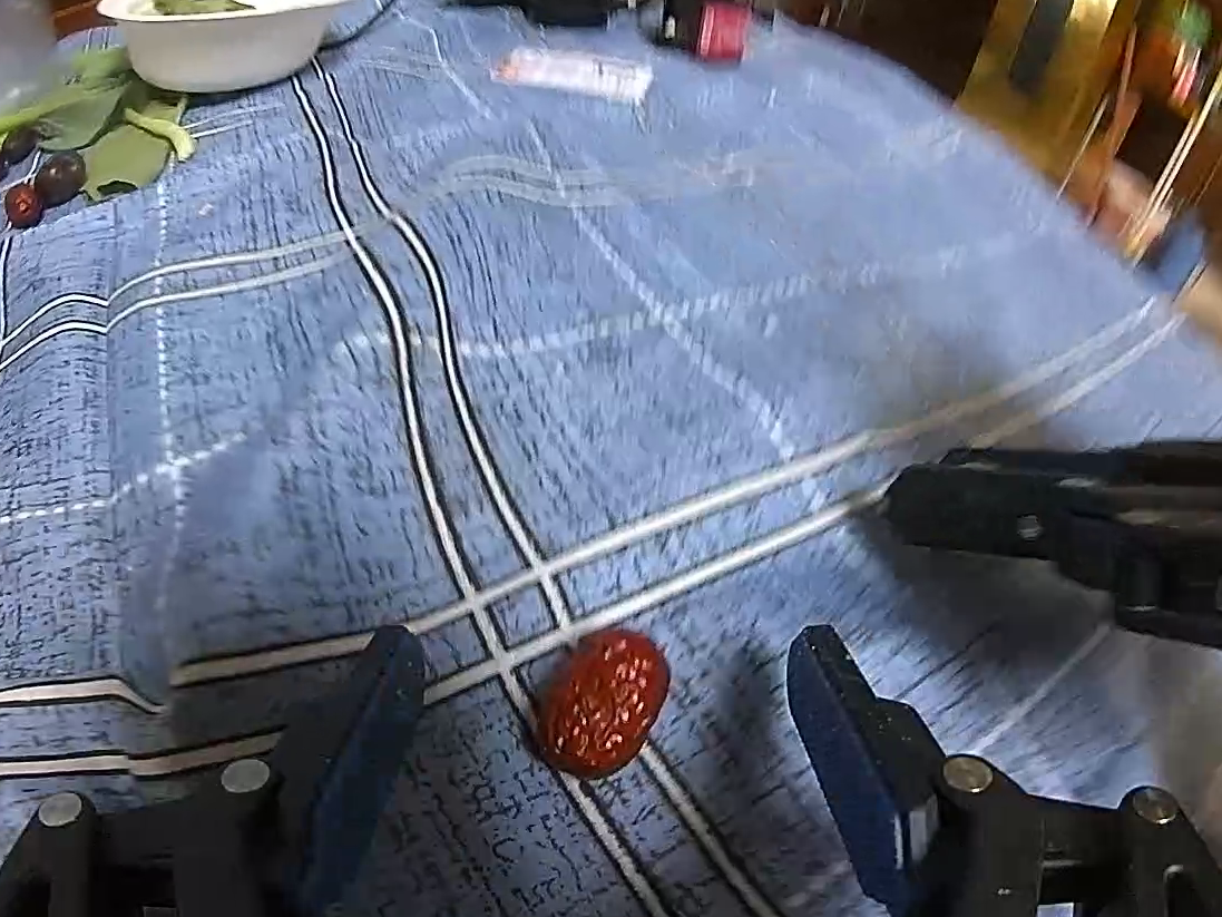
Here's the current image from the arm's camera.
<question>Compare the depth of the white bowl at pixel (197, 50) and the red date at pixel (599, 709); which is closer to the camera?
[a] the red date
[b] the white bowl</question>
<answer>[a] the red date</answer>
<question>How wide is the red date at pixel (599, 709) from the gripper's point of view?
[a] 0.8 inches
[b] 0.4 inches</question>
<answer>[a] 0.8 inches</answer>
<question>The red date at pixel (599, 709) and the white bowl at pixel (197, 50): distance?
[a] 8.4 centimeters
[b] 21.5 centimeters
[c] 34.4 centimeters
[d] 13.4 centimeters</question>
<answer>[c] 34.4 centimeters</answer>
